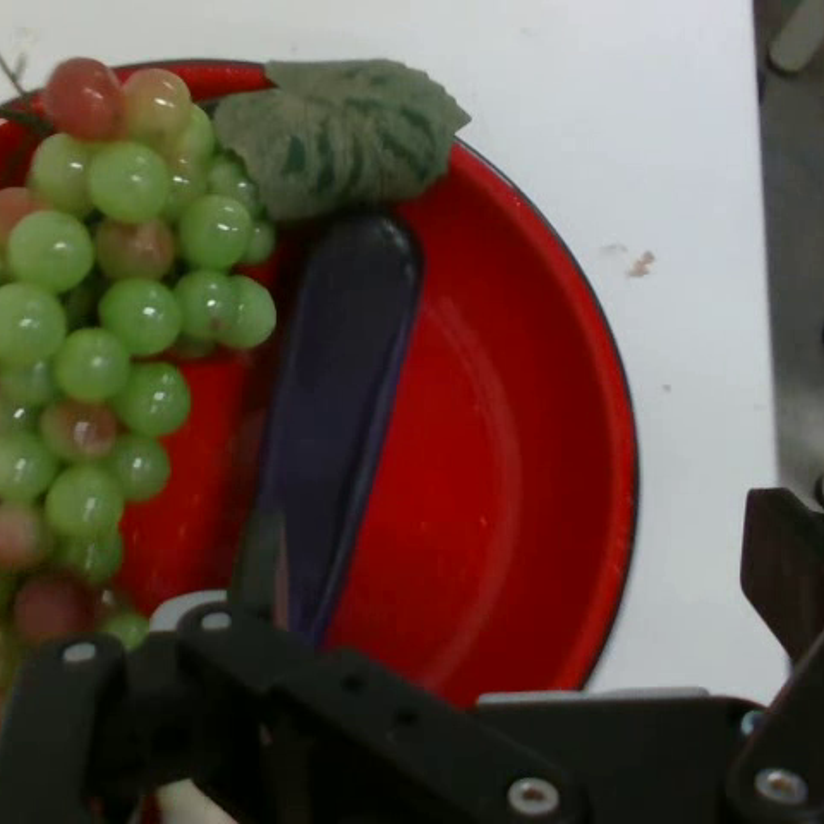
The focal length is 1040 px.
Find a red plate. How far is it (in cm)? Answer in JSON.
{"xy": [514, 481], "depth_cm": 32.4}
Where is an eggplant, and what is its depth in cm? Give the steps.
Location: (333, 412)
Edge pixels: (269, 408), (385, 437)
Size in pixels = sqrt((385 - 269)**2 + (437 - 408)**2) = 120 px
True size ~ 3.4 cm
Distance from the camera = focal length * true size / size in pixels = 1040 * 3.4 / 120 = 29.5 cm
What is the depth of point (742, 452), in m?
0.339
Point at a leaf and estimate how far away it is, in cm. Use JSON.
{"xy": [333, 134], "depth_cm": 30.6}
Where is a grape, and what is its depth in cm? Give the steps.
Location: (74, 376)
Edge pixels: (54, 365), (129, 365)
Size in pixels = 129 - 54 = 75 px
True size ~ 1.8 cm
Distance from the camera = focal length * true size / size in pixels = 1040 * 1.8 / 75 = 25.0 cm
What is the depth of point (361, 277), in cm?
31.1
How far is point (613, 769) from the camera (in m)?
0.108
